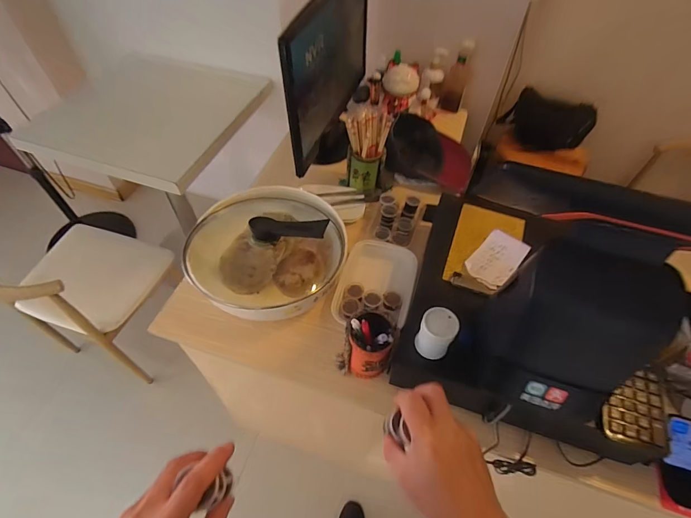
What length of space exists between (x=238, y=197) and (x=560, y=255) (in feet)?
1.982

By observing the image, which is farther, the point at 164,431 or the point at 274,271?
the point at 164,431

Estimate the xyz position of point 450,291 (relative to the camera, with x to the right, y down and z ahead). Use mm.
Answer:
(189, 58, 694)

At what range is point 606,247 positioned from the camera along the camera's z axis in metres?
0.475

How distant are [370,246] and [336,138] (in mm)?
446

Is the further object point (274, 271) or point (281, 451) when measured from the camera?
point (281, 451)

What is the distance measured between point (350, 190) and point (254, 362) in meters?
0.546

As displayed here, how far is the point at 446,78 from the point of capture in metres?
1.093

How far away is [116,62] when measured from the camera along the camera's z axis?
4.886ft

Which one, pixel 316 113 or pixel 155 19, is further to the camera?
pixel 155 19

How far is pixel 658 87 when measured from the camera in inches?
47.30

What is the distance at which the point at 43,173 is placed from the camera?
1438mm

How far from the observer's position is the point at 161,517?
1.030 ft

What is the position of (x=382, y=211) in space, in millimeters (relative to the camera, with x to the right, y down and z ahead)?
(84, -109, 880)

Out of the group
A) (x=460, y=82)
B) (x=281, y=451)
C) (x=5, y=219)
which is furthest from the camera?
(x=5, y=219)

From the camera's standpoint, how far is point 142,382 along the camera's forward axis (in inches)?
55.67

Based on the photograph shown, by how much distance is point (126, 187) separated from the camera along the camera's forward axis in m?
1.786

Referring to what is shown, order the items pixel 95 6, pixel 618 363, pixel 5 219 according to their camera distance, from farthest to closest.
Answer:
pixel 5 219
pixel 95 6
pixel 618 363

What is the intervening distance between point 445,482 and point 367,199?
69.6 centimetres

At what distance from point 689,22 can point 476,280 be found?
3.581 feet

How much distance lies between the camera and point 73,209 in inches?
63.66

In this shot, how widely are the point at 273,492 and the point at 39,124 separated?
5.074 ft

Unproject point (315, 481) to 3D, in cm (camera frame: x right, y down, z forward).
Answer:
(-9.5, 69.8, 120.5)
